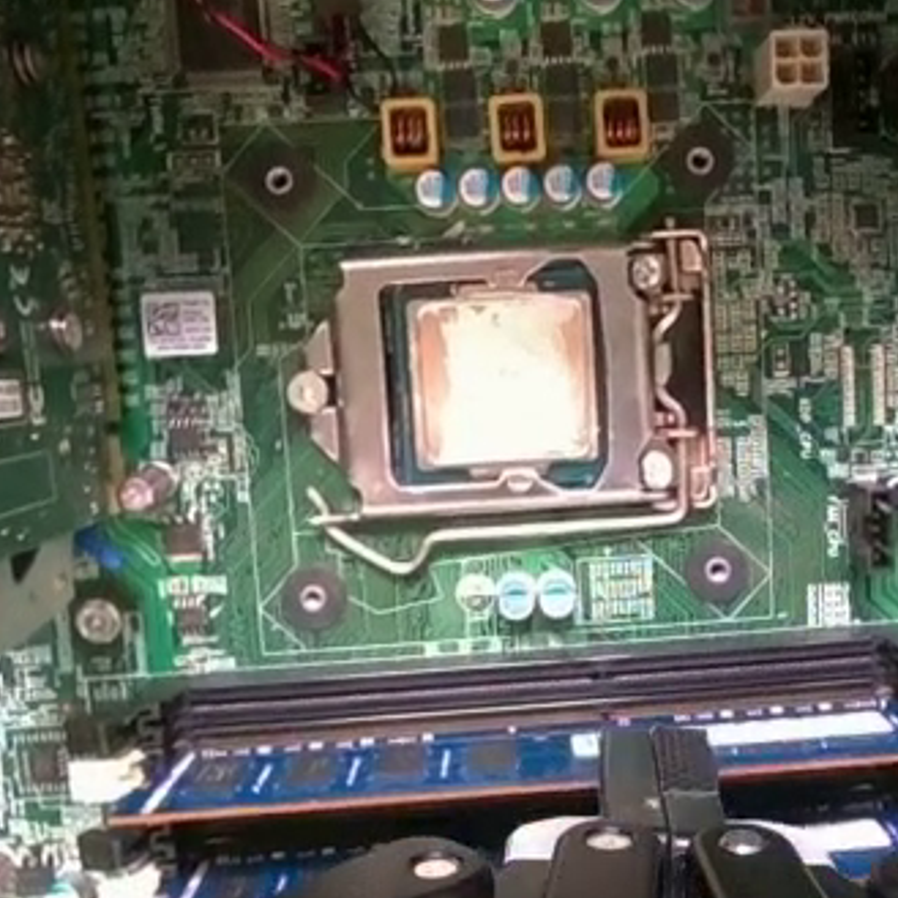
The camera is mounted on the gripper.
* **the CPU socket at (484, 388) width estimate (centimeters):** 5.1
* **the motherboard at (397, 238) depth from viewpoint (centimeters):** 19.1
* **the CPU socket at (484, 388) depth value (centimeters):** 19.1
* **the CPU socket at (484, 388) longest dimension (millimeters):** 73
